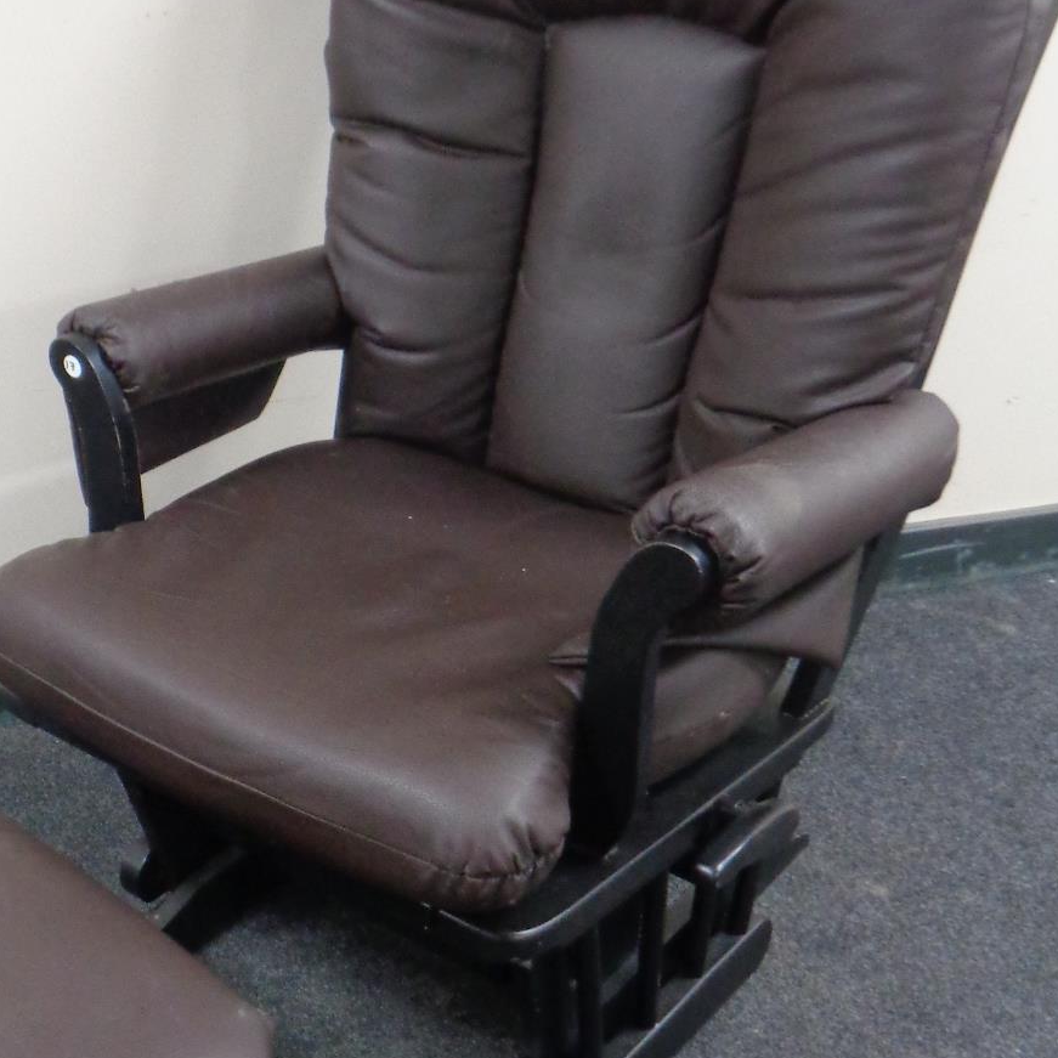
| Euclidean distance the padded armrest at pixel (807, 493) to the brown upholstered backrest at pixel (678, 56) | 0.4 m |
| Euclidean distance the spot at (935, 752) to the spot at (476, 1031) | 0.6 m |
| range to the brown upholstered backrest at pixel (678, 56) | 1.4 m |
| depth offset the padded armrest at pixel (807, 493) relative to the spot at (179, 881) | -0.5 m |
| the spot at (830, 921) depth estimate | 1.6 m |
